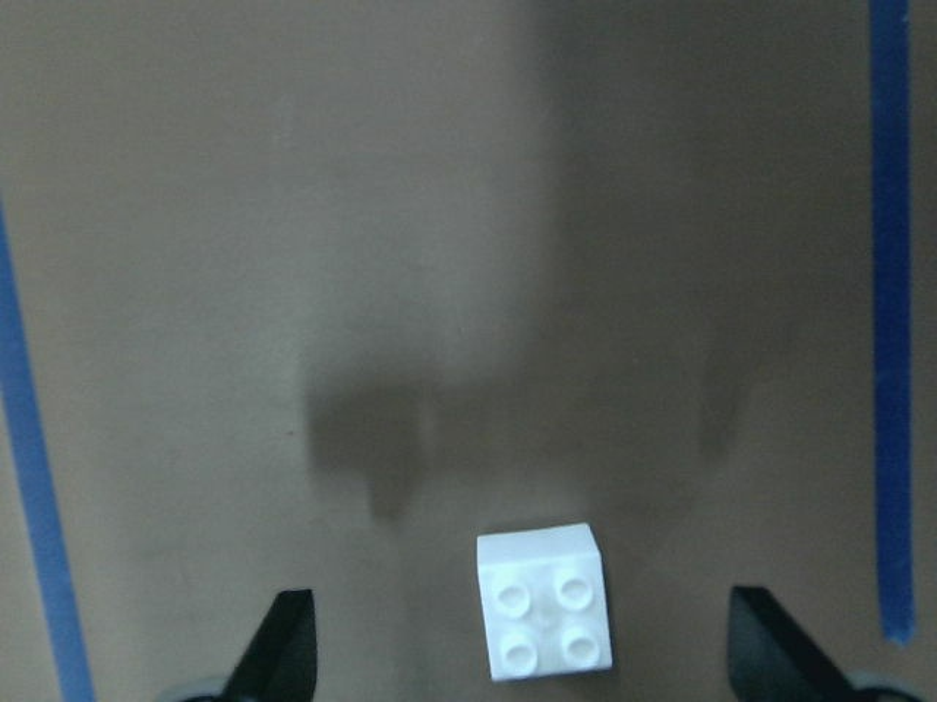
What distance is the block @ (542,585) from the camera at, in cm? 17.2
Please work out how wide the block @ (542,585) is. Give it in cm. 3.1
